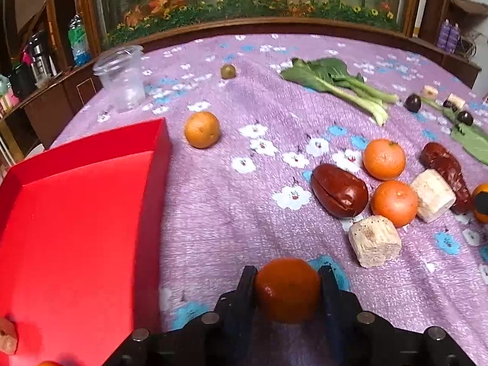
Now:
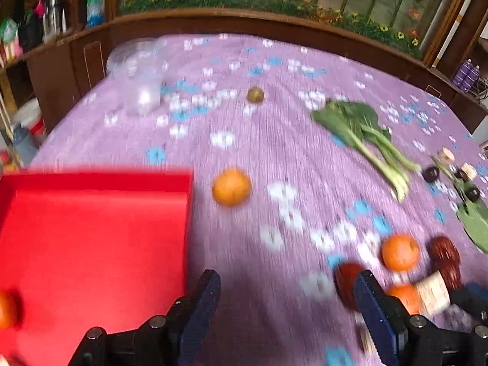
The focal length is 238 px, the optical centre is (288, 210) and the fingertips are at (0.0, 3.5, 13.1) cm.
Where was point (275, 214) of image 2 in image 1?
[246, 147]
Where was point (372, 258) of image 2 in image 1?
[351, 166]
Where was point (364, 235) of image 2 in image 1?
[342, 152]
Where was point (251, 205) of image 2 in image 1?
[223, 145]
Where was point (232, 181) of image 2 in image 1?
[198, 120]
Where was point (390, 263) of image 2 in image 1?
[373, 168]
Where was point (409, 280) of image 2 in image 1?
[400, 181]
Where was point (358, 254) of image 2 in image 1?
[334, 164]
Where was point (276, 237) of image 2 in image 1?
[247, 164]
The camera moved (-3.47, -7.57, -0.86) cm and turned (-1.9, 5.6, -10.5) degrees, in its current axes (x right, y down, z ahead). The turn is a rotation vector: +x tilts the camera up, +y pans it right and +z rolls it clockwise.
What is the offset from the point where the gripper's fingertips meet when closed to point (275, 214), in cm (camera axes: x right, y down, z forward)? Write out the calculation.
Match in image 1: (246, 147)
Lens distortion: small
With the camera's turn undone = (246, 147) rotated by (1.9, -5.6, 10.5) degrees = (235, 128)
Disparity in y = 128 - 214 = -86 px
Pixels from centre = 128 - 210 = -82 px
Depth = (focal length * move down - pixels from centre * move ahead) / disparity = (238 * (-7.57) - (-82) * (-0.86)) / (-86) = (-1801.66 - 70.52) / (-86) = -1872.18 / (-86) = 21.8 cm
Right of the camera = (x - centre x) * depth / focal length = (275 - 288) * 21.8 / 238 = -1.2 cm
Down from the camera = (y - centre y) * depth / focal length = (214 - 210) * 21.8 / 238 = 0.4 cm
From the fingertips = (right, down, depth) - fingertips = (-1.2, 0.4, 21.8) - (0.0, 3.5, 13.1) = (-1.2, -3.1, 8.7) cm
If I closed now, would that point be between the fingertips? no
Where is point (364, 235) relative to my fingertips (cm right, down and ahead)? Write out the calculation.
Match in image 1: (342, 152)
Lens distortion: small
With the camera's turn undone = (342, 152) rotated by (1.9, -5.6, 10.5) degrees = (329, 153)
Disparity in y = 153 - 235 = -82 px
Pixels from centre = 153 - 210 = -57 px
Depth = (focal length * move down - pixels from centre * move ahead) / disparity = (238 * (-7.57) - (-57) * (-0.86)) / (-82) = (-1801.66 - 49.02) / (-82) = -1850.68 / (-82) = 22.6 cm
Right of the camera ≈ 7.5 cm
Down from the camera ≈ 2.5 cm
From the fingertips = (right, down, depth) - fingertips = (7.5, 2.5, 22.6) - (0.0, 3.5, 13.1) = (7.5, -1.0, 9.5) cm
If I closed now, would that point be between the fingertips? no
